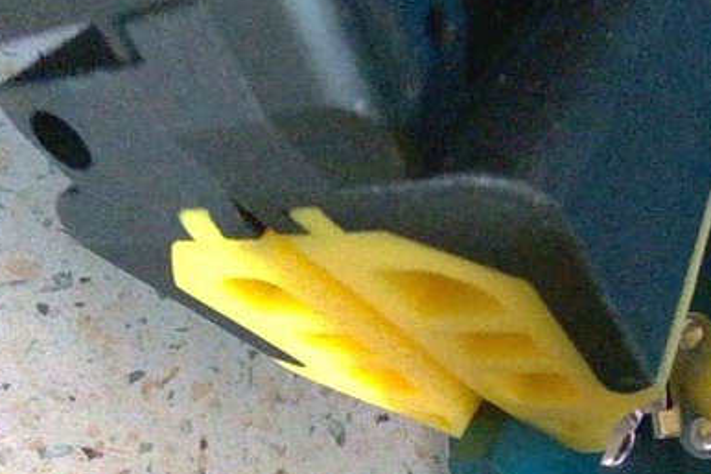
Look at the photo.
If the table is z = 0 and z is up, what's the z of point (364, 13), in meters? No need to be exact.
0.11 metres.
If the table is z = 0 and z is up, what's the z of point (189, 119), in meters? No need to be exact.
0.09 metres.
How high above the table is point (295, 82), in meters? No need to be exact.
0.10 metres.
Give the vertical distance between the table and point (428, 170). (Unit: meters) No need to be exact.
0.10 metres.
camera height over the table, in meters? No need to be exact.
0.14 metres.
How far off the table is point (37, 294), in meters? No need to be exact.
0.00 metres.
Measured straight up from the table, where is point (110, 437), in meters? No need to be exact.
0.00 metres.
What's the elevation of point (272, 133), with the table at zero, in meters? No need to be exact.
0.10 metres.
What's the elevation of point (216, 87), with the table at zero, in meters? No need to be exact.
0.10 metres.
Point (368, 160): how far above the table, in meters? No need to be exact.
0.10 metres.
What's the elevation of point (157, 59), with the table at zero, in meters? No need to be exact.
0.10 metres.
